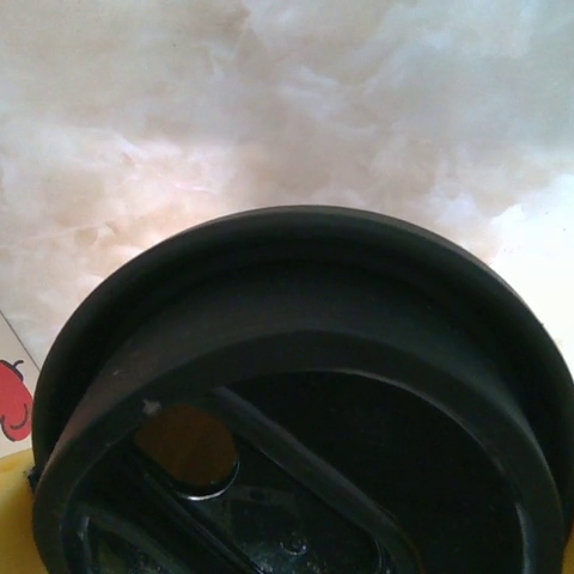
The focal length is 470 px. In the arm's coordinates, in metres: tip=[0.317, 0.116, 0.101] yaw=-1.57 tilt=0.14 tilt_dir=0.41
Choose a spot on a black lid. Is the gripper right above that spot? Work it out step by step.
Black lid: pixel (306, 395)
Going straight down, the gripper lands at: (298, 469)
Offset right in the image ≈ 0.002 m
Offset up in the image ≈ 0.030 m
Image right, in the arm's axes = (cos(yaw), sin(yaw)) = (cos(-1.57), sin(-1.57)) = (0.001, -1.000)
Image up, in the arm's axes = (-sin(yaw), cos(yaw)) = (1.000, 0.001)
Move = offset right * image right + offset up * image up = 0.002 * (0.001, -1.000) + 0.030 * (1.000, 0.001) = (0.030, -0.002) m
Target = tip + move = (0.317, 0.116) + (0.030, -0.002) = (0.347, 0.114) m
Distance to move = sqrt(0.030^2 + (-0.002)^2) = 0.030 m
Lined up (within 0.02 m)? 0.030 >= 0.02, so no
